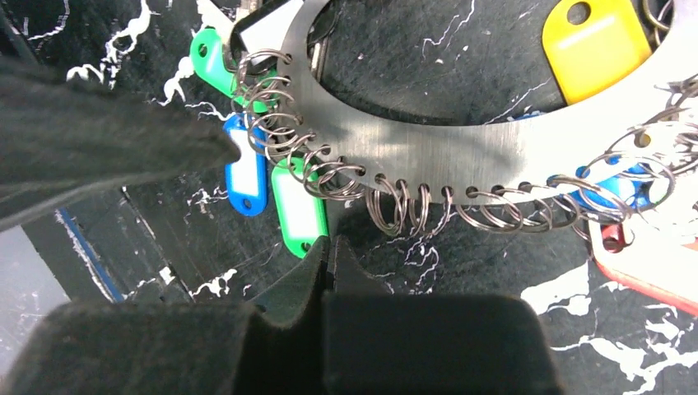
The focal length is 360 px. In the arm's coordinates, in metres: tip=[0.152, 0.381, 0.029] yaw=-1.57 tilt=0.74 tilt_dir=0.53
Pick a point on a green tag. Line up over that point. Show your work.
Green tag: at (299, 206)
Where the gripper would land: (342, 234)
Gap right in the picture ≈ -0.017 m
Gap up in the picture ≈ 0.012 m
Picture right, in the arm's axes = (cos(yaw), sin(yaw)) = (cos(-1.57), sin(-1.57)) = (0.001, -1.000)
Picture up, in the arm's axes = (-sin(yaw), cos(yaw)) = (1.000, 0.001)
Move = gap right × picture right + gap up × picture up = -0.017 × (0.001, -1.000) + 0.012 × (1.000, 0.001) = (0.012, 0.017) m
Goal = tip + move = (0.152, 0.381) + (0.012, 0.017) = (0.164, 0.398) m
Distance to move = √(0.012² + 0.017²) = 0.021 m
Lined up before the move (within 0.02 m)? 0.021 ≥ 0.02, so no
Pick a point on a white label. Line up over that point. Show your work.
White label: at (248, 181)
Where the gripper would land: (342, 234)
Gap right in the picture ≈ -0.045 m
Gap up in the picture ≈ 0.021 m
Picture right, in the arm's axes = (cos(yaw), sin(yaw)) = (cos(-1.57), sin(-1.57)) = (0.001, -1.000)
Picture up, in the arm's axes = (-sin(yaw), cos(yaw)) = (1.000, 0.001)
Move = gap right × picture right + gap up × picture up = -0.045 × (0.001, -1.000) + 0.021 × (1.000, 0.001) = (0.021, 0.045) m
Goal = tip + move = (0.152, 0.381) + (0.021, 0.045) = (0.173, 0.426) m
Distance to move = √(0.021² + 0.045²) = 0.050 m
Lined up before the move (within 0.02 m)? 0.050 ≥ 0.02, so no
